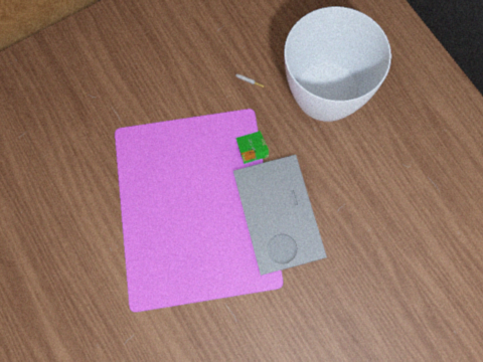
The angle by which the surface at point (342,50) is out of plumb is 14 degrees.
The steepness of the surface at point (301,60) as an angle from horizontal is 75 degrees.
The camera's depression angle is 75 degrees.
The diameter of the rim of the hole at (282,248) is 4.6 centimetres.
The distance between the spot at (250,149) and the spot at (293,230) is 14.4 centimetres.
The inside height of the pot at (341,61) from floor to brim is 12.5 centimetres.
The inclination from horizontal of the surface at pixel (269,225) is 0 degrees.
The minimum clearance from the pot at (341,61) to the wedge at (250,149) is 7.6 centimetres.
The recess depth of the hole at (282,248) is 0.7 centimetres.
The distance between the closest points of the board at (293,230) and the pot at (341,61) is 6.8 centimetres.
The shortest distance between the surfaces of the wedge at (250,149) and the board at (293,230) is 0.9 centimetres.
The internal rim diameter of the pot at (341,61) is 15.0 centimetres.
